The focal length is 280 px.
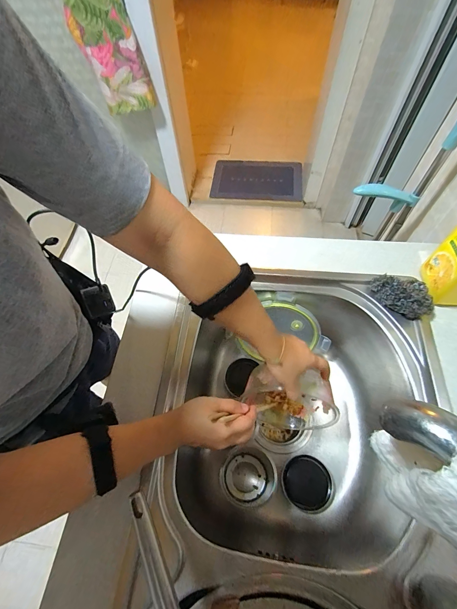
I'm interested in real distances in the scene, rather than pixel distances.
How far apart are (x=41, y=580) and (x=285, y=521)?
3.425ft

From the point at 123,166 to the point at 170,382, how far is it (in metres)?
0.31

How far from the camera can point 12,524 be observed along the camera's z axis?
22.4 cm

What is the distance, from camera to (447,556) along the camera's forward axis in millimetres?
309

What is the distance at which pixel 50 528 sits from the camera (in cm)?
99.9

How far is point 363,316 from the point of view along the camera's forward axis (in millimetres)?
499

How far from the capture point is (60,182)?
19.8cm

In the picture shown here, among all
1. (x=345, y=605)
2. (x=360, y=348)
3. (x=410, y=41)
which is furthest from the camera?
(x=410, y=41)

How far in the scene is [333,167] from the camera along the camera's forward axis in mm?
1521

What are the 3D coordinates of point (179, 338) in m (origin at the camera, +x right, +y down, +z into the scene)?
(-0.082, 0.058, 0.461)

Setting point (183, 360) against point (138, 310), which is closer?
point (183, 360)

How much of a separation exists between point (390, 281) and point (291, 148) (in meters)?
1.87

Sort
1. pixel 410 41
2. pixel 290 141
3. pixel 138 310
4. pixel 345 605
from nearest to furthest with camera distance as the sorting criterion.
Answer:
pixel 345 605
pixel 138 310
pixel 410 41
pixel 290 141

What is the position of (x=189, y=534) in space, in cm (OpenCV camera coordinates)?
(-4.9, 28.9, 33.0)

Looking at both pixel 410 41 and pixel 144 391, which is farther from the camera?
pixel 410 41

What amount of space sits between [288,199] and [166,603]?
1805 mm

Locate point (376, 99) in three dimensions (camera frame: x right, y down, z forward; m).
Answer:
(0.612, -0.845, 1.208)

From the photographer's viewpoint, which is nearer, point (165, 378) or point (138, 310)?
point (165, 378)

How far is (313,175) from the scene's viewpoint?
61.37 inches

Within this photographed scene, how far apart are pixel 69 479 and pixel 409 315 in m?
0.51

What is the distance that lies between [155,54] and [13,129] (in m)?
1.33

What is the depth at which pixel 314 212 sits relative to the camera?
1.68 meters

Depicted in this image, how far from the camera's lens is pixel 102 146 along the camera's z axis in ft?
0.68
